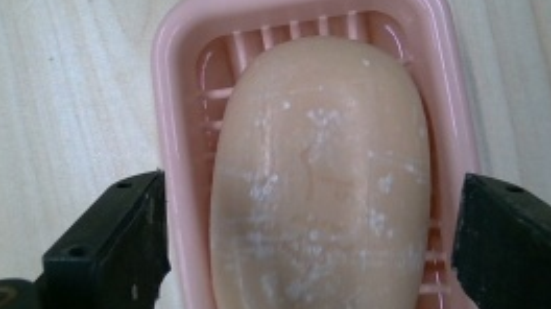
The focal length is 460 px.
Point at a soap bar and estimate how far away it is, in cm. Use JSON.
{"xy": [320, 214], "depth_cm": 11.1}
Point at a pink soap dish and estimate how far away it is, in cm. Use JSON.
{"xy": [372, 3], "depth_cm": 12.7}
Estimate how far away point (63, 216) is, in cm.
16.3
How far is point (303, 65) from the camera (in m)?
0.116
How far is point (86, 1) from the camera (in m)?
0.164
